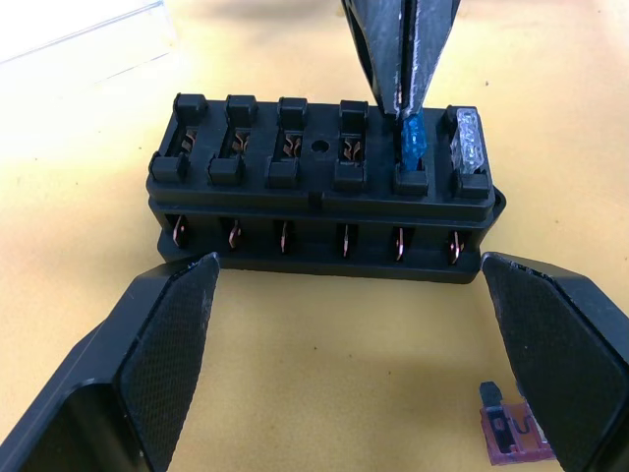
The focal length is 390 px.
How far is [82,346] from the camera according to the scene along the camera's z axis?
2.37 inches

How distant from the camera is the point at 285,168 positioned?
0.095m

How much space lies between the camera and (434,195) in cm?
9.5

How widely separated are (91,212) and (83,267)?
0.021m

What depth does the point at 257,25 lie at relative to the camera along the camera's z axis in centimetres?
18.7

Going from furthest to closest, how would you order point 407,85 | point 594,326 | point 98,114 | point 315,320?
1. point 98,114
2. point 315,320
3. point 407,85
4. point 594,326

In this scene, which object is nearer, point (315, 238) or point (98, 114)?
point (315, 238)

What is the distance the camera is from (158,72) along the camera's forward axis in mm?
168

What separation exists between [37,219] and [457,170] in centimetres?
13.0

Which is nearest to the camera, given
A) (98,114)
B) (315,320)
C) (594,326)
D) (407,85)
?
(594,326)

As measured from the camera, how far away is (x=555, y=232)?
11.8 cm

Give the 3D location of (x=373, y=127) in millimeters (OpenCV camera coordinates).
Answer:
(16, -29, 107)

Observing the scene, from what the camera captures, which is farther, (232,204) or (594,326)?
(232,204)

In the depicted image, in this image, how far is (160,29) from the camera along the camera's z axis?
17.7 cm

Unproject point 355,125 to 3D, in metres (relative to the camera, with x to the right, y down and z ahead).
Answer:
(0.011, -0.030, 0.106)

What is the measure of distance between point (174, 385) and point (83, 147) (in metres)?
0.113

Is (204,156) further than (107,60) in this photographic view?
No

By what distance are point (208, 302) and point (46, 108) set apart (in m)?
0.125

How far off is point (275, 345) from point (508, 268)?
61 mm

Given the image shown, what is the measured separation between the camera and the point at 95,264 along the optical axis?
11.7 cm

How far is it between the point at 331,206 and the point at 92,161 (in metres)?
0.097

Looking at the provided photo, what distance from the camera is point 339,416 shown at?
9.4cm

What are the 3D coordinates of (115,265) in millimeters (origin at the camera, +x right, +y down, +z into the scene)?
(-60, 10, 117)
